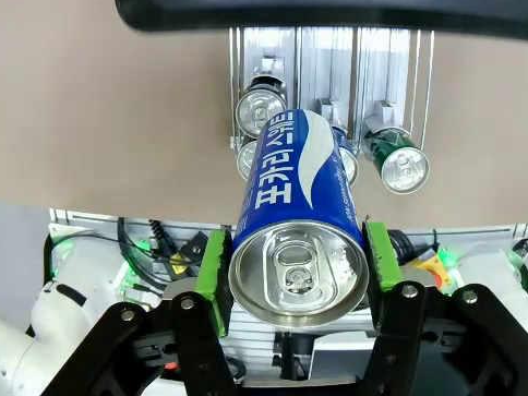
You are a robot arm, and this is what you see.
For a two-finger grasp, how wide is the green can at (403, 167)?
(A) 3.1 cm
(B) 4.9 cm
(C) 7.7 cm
(B) 4.9 cm
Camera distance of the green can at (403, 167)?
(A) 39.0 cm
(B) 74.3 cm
(A) 39.0 cm
